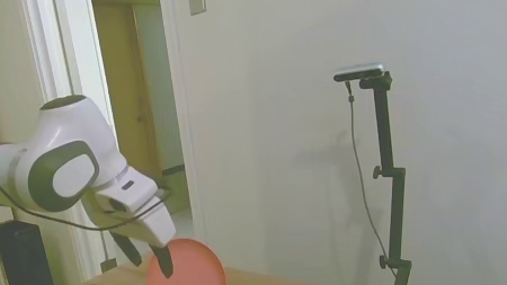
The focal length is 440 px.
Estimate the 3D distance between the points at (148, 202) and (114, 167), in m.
0.075
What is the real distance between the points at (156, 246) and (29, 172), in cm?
25.0
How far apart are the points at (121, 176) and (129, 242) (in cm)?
18.5
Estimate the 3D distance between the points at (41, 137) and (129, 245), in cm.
29.6
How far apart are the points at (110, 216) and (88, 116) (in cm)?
19.7
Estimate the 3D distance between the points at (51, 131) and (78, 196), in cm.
9.6
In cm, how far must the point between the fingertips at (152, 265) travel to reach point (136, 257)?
4.1
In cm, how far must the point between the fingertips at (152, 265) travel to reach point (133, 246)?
5.3
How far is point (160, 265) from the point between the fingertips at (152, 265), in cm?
5.5
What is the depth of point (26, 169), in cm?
57.6
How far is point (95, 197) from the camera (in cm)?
68.8
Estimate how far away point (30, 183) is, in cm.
57.2
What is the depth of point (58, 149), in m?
0.592
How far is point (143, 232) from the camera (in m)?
0.718
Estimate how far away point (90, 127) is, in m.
0.633
